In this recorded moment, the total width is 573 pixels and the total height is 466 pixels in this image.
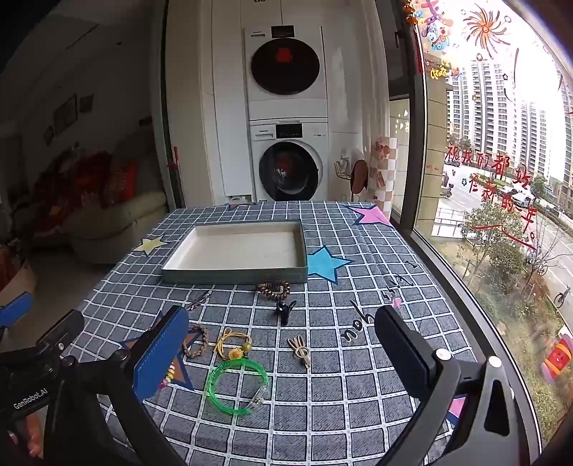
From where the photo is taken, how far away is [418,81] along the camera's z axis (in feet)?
2.718

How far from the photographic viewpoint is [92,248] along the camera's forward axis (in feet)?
3.993

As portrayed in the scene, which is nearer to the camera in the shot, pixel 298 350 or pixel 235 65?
pixel 298 350

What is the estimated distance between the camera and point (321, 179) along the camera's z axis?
1.647 metres

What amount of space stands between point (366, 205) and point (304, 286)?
1.545ft

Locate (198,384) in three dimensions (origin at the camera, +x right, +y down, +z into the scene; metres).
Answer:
(-0.105, 0.180, 0.228)

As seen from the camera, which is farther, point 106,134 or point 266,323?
point 106,134

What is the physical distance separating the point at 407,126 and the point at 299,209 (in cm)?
120.6

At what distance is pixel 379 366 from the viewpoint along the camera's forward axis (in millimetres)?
237

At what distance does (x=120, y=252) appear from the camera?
47.56 inches

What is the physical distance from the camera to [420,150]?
1.060 metres

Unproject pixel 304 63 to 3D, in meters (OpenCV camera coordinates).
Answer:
(0.172, -1.316, 1.193)

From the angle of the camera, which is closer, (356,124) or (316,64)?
(316,64)

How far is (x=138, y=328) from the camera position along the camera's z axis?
0.303 meters

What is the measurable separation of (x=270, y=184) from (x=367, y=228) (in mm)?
1217

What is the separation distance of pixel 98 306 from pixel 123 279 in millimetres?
99

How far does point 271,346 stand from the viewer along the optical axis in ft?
0.926

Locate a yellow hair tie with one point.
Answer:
(233,346)
